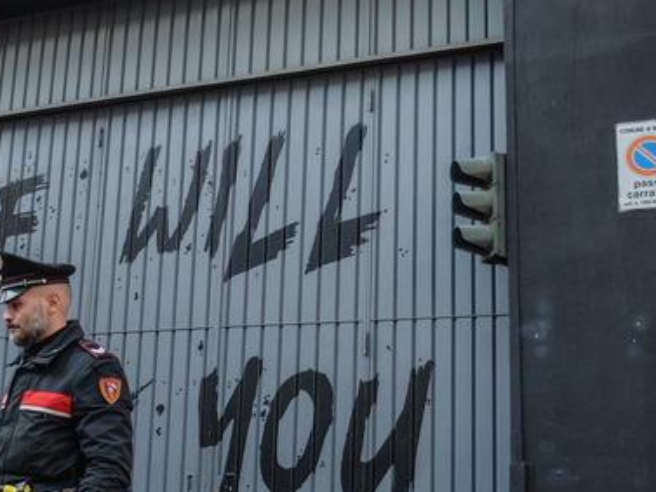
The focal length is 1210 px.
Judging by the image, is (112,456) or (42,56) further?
(42,56)

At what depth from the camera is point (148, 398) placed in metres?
9.75

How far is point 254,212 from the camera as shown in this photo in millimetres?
9802

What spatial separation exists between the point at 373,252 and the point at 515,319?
4.87 feet

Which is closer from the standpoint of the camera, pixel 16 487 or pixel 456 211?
pixel 16 487

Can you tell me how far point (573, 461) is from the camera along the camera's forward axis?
7.82 meters

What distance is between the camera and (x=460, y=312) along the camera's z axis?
29.3 feet

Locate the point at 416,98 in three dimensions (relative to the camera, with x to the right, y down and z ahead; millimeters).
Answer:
(675, -1143, 9514)

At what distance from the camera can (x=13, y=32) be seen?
11411mm

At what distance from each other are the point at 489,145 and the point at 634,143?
1.32 meters

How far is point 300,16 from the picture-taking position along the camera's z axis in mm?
10117

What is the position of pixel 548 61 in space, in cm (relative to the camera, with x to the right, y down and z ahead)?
(150, -126, 856)

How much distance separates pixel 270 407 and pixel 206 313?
3.31 feet

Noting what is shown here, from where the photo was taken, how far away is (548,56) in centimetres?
857

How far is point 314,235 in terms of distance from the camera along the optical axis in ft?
31.2

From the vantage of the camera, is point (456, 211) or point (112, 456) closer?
point (112, 456)

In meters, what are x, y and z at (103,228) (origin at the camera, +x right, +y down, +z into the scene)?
(-1.95, -0.15, 10.39)

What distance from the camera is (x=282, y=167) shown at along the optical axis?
32.2 ft

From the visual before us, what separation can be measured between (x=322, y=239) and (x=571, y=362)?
2.33 meters

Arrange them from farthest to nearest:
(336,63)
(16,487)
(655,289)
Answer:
(336,63)
(655,289)
(16,487)

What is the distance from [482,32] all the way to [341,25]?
3.87ft

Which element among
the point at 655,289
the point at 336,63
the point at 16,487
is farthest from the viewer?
the point at 336,63

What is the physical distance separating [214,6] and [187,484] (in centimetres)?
411
